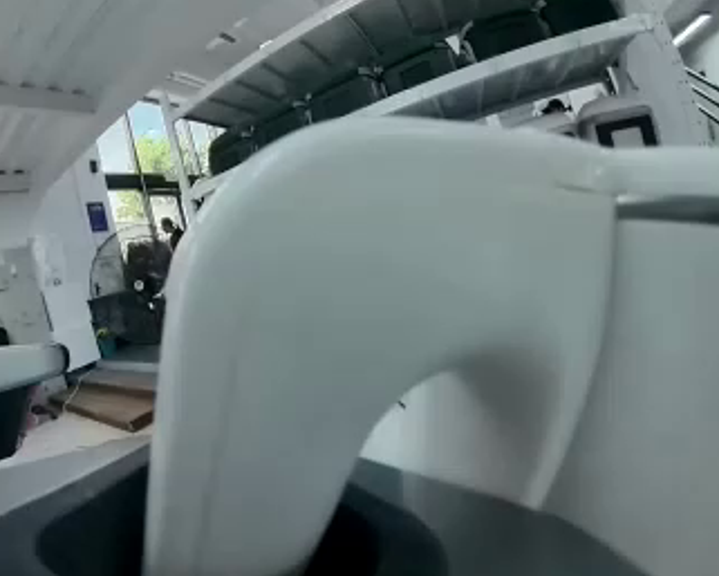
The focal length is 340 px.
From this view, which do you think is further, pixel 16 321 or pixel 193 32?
pixel 16 321

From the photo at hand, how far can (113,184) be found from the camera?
13.306 ft

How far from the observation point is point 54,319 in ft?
9.316

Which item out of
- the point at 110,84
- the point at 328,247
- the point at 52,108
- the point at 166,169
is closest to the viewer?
the point at 328,247

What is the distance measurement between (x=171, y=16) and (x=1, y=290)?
3262mm

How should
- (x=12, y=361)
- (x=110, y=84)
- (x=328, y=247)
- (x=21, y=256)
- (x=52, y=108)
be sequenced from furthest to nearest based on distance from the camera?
1. (x=21, y=256)
2. (x=110, y=84)
3. (x=52, y=108)
4. (x=12, y=361)
5. (x=328, y=247)

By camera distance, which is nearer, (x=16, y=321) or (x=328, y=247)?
(x=328, y=247)

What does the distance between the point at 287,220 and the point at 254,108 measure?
203.9 centimetres

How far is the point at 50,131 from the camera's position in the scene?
2260mm

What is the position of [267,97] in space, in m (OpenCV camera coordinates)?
(-0.440, -1.052, 1.662)

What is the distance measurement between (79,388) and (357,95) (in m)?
3.676

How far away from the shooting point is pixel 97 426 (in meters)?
2.072

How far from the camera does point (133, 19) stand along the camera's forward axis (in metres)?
1.607

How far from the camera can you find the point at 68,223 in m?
3.275

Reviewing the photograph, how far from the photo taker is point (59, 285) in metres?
2.968

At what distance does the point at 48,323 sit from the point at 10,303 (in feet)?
1.728

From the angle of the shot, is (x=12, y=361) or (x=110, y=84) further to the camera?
(x=110, y=84)

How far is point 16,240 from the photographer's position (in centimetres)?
254.1

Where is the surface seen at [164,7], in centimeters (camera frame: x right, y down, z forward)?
(-118.3, -201.3, 166.1)

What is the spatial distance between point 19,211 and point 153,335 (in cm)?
239.6

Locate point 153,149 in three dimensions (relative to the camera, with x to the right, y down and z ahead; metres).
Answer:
(-3.275, -2.378, 4.611)

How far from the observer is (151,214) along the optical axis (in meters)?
4.665

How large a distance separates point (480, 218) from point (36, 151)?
454.3 cm
